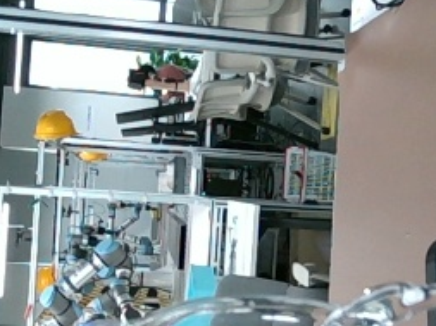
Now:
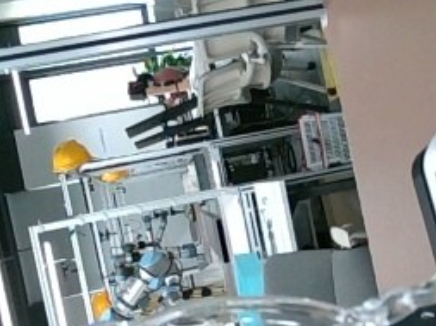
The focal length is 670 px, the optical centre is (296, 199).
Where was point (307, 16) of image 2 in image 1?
[325, 56]
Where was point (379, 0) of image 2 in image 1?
[400, 62]
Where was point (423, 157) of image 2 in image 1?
out of view
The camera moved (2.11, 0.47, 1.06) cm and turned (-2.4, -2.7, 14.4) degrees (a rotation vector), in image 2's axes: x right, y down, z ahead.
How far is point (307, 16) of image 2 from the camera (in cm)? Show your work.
In image 1: (325, 56)
Lens distortion: small
With the camera's turn undone = (325, 56) rotated by (2.4, 2.7, -14.4) degrees = (316, 20)
Disparity in x = 316 - 307 = 9 px, too small to triangulate
Depth by eye ≈ 134.2 cm
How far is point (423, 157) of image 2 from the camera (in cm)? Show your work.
In image 1: out of view, so can't triangulate
Depth by eye ≈ 22.4 cm
